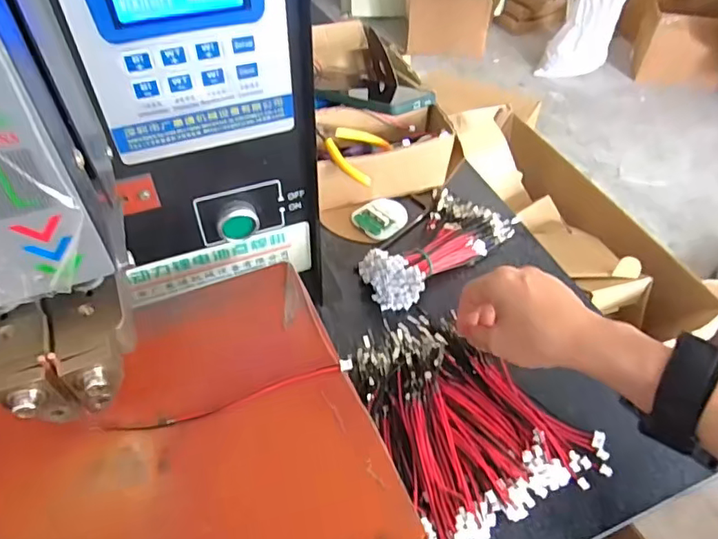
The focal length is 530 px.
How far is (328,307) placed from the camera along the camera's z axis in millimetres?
494

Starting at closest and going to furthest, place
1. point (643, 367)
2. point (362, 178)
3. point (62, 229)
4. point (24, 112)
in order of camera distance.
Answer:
point (24, 112)
point (62, 229)
point (643, 367)
point (362, 178)

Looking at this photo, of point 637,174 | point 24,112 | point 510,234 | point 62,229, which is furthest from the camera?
point 637,174

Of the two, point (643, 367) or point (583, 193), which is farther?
point (583, 193)

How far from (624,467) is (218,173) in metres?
0.371

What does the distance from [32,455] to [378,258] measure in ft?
0.965

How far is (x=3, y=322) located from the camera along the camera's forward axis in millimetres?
214

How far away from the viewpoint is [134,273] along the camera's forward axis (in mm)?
381

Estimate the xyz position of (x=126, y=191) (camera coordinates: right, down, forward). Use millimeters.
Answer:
(-143, -48, 324)

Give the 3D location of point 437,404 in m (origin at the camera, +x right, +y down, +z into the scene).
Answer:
(0.062, 0.106, 0.415)

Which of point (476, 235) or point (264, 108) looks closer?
point (264, 108)

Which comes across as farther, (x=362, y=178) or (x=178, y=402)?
(x=362, y=178)

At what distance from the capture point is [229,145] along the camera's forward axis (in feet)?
1.104

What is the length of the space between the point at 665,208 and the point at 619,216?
3.598 ft

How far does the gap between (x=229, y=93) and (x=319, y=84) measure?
1.372 feet

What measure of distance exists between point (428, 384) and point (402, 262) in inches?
4.34

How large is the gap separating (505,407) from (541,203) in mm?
856

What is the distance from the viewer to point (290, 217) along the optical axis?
39.8 centimetres

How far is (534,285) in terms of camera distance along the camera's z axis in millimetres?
373

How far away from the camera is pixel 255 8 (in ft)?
0.910

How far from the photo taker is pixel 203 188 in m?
0.351

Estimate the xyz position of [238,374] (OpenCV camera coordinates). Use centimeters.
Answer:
(-7.3, 6.3, 31.6)

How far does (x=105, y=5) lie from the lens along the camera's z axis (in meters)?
0.249
